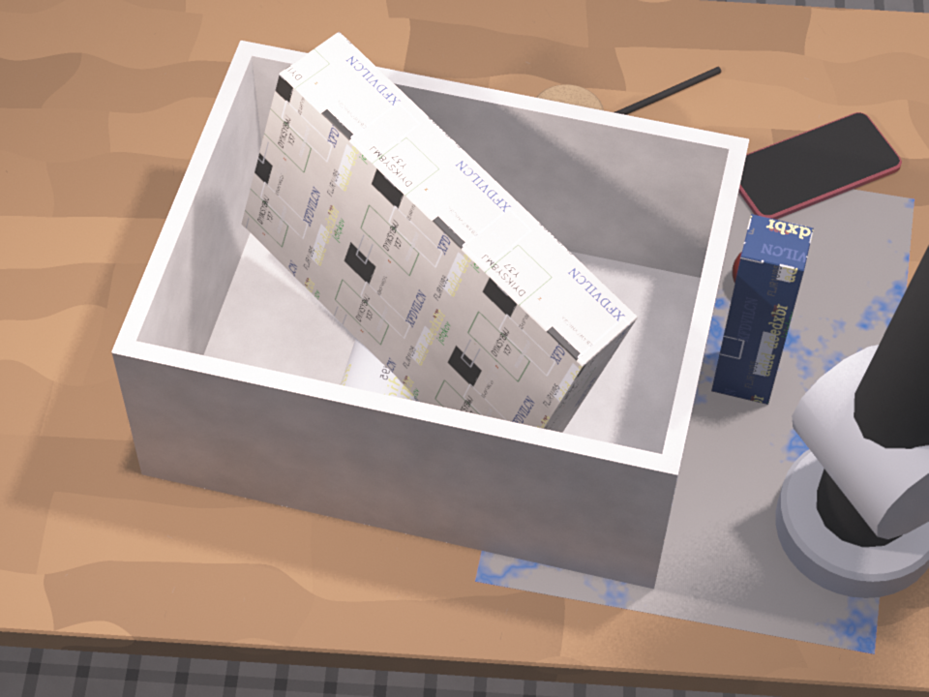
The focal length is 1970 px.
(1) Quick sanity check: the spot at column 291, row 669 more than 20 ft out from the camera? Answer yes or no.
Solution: No.
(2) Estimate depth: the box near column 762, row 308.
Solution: 4.8 ft.
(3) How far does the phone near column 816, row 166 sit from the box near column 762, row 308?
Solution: 0.9 ft.
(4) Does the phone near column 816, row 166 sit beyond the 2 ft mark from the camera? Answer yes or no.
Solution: Yes.
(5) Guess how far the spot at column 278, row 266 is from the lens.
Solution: 5.3 ft.
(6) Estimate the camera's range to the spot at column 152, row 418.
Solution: 4.7 ft.
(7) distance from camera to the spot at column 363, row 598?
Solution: 4.8 ft.
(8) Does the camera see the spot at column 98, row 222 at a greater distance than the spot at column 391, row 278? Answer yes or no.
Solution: Yes.
